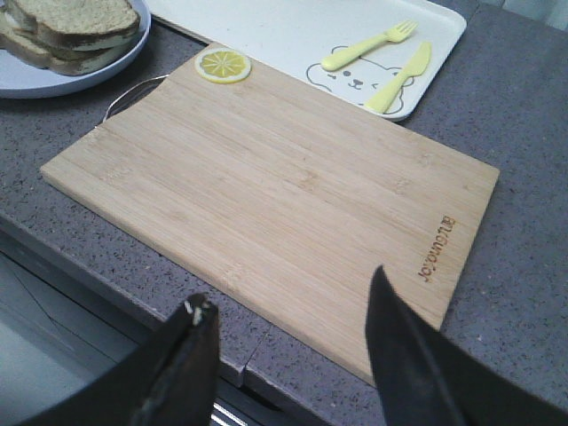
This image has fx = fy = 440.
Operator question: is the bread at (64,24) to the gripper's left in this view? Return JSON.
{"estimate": true}

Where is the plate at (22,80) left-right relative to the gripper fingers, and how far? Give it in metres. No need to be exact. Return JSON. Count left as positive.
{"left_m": 0.26}

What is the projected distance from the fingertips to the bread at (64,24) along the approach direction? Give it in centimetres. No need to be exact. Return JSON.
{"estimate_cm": 35}

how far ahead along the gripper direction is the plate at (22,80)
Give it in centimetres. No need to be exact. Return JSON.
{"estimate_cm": 36}

